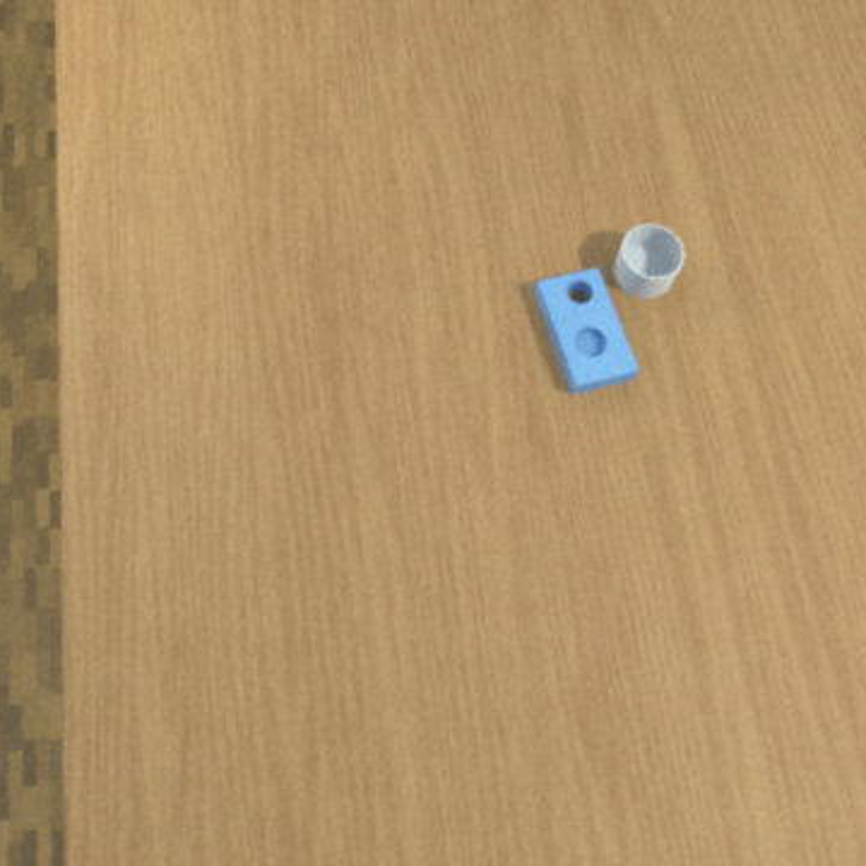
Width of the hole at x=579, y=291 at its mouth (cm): 1.8
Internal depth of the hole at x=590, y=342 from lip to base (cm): 0.7
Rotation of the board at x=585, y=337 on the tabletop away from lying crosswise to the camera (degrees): 73
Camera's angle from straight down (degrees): 22
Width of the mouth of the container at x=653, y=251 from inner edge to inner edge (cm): 4.0
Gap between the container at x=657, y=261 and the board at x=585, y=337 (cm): 1.4
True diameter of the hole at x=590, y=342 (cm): 2.2
